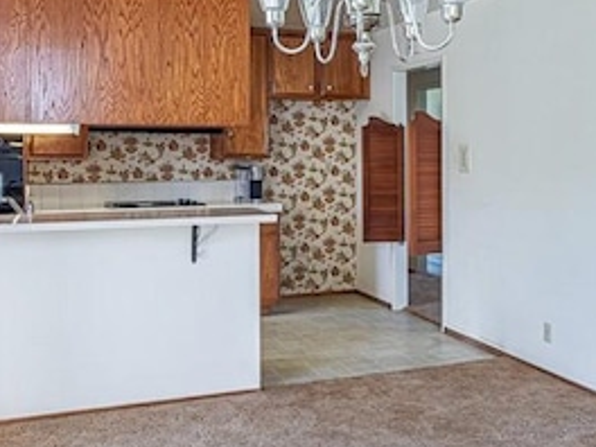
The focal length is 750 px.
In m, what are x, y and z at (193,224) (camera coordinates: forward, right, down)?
(3.94, -0.55, 0.00)

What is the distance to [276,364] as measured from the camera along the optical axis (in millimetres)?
4766

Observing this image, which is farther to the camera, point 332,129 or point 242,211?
point 332,129

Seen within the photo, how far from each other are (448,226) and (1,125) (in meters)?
3.15

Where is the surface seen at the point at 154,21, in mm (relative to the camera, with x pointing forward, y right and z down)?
(3936, -767, -1085)

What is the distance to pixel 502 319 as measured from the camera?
4.92m

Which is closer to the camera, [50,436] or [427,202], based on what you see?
[50,436]

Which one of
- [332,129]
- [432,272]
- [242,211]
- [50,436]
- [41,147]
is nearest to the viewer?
[50,436]

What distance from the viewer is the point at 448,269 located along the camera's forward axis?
5.54 meters

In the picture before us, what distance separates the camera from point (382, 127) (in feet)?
20.8

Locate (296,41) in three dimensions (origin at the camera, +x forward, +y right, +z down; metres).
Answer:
(6.38, -0.01, -1.58)

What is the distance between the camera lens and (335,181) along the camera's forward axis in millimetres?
7008

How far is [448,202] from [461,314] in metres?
0.81

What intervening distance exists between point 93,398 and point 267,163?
326 cm

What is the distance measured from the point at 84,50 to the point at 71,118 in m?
0.36

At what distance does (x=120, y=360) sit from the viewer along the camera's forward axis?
13.1 ft

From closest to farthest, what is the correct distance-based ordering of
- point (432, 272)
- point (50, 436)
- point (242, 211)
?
point (50, 436), point (242, 211), point (432, 272)

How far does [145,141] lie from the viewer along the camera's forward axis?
20.8ft

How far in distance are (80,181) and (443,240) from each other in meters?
2.98

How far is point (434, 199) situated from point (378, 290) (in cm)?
103

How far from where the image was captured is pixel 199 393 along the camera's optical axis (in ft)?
13.5

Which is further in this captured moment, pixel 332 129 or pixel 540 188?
pixel 332 129

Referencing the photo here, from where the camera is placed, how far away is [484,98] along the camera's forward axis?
497 cm
